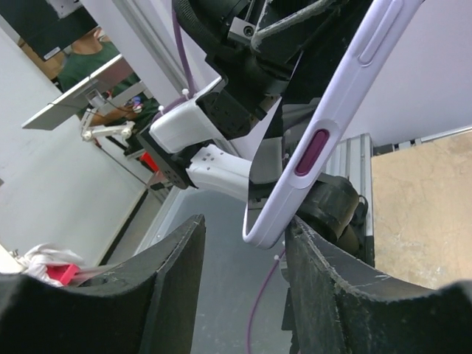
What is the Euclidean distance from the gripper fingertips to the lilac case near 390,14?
About 10.3 centimeters.
